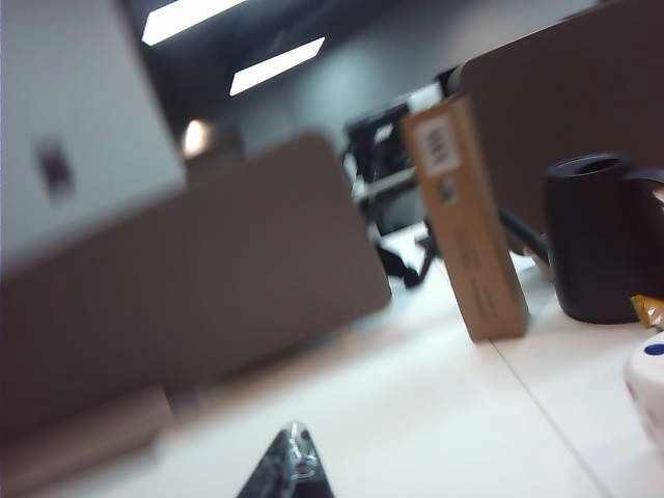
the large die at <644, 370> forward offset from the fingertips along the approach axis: 159 millimetres
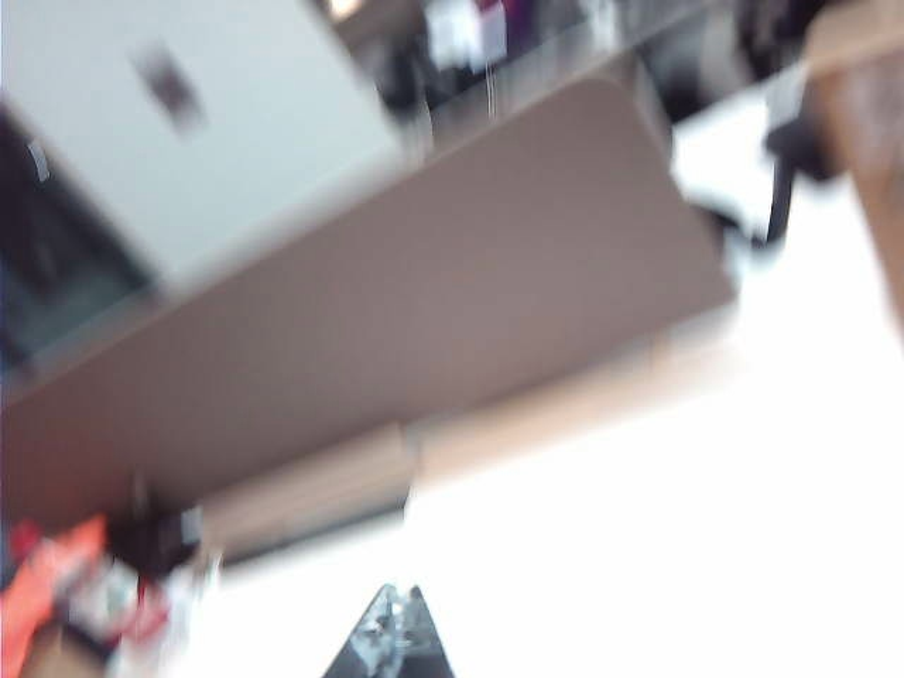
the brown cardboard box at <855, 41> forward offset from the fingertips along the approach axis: 328 millimetres
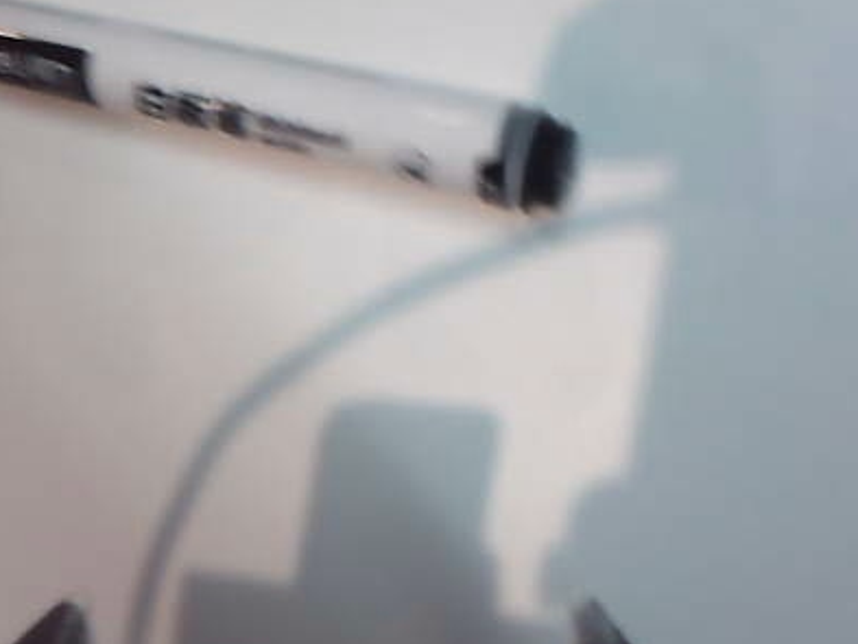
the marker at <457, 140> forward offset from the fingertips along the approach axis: 66 millimetres
